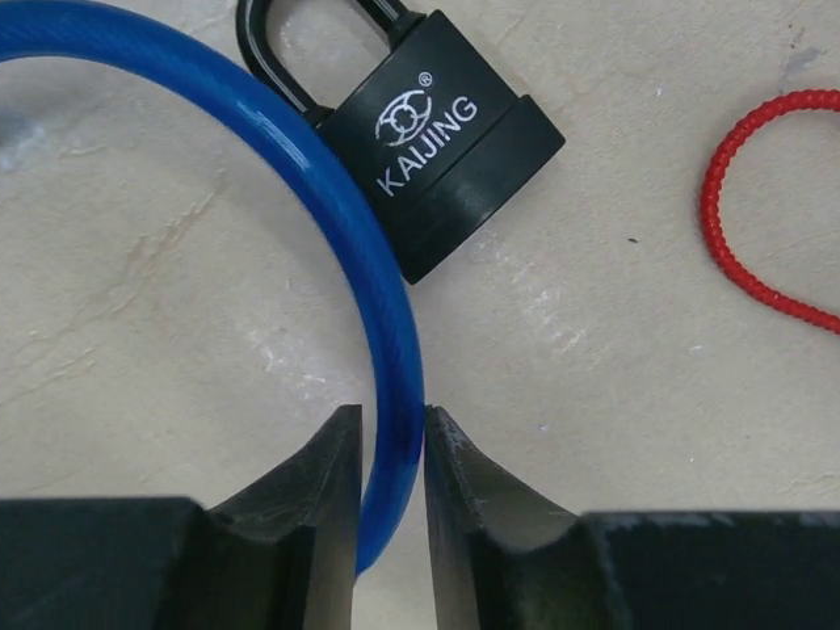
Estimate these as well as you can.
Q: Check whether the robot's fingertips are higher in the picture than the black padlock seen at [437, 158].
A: No.
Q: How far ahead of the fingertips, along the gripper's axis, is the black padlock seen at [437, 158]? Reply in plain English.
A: 0.048 m or so.
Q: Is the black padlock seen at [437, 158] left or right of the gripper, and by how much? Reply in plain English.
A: Looks like 0.012 m to the right.
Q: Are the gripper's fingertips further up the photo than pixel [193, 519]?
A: Yes.
